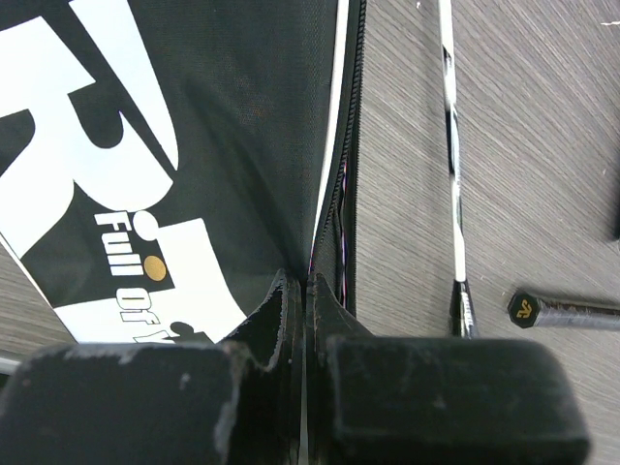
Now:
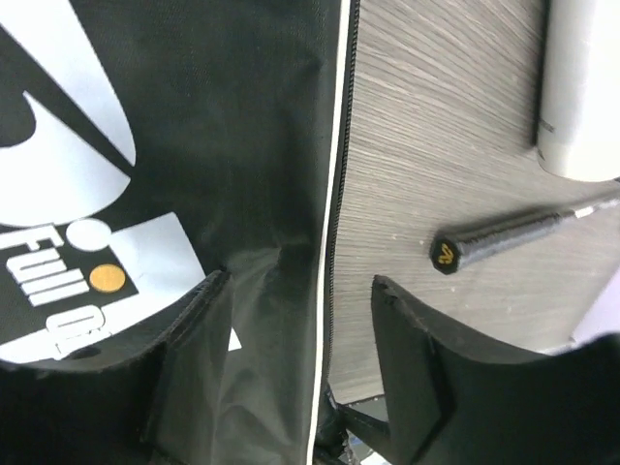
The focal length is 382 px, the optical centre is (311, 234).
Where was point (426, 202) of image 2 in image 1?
[514, 256]
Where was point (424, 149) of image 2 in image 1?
[521, 207]
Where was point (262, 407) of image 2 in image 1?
hidden
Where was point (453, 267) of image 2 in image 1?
[530, 322]
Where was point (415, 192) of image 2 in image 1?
[507, 242]
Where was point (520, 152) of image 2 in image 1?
[603, 240]
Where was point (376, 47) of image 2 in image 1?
[501, 117]
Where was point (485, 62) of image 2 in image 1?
[581, 151]
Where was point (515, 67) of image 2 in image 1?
[605, 162]
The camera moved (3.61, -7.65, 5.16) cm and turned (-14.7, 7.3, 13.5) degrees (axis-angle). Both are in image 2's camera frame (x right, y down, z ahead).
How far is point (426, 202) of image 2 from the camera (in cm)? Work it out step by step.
Same point in image 1: (514, 256)
Lens distortion: small
Corrected for the turn = (514, 256) rotated by (14.7, -7.3, -13.5) degrees = (449, 117)
Shift in y = 117 − 202 = -85 px
Pixels from centre = 117 − 234 = -117 px
Depth = (focal length × move down − pixels from centre × move ahead) ÷ shift = (382 × (-7.65) − (-117) × 5.16) ÷ (-85) = (-2922.3 − (-603.72)) ÷ (-85) = -2318.58 ÷ (-85) = 27.3 cm
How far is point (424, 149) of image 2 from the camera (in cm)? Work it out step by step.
Same point in image 1: (521, 207)
Lens distortion: small
Corrected for the turn = (521, 207) rotated by (14.7, -7.3, -13.5) degrees = (450, 66)
Shift in y = 66 − 149 = -83 px
Pixels from centre = 66 − 234 = -168 px
Depth = (focal length × move down − pixels from centre × move ahead) ÷ shift = (382 × (-7.65) − (-168) × 5.16) ÷ (-83) = (-2922.3 − (-866.88)) ÷ (-83) = -2055.42 ÷ (-83) = 24.8 cm
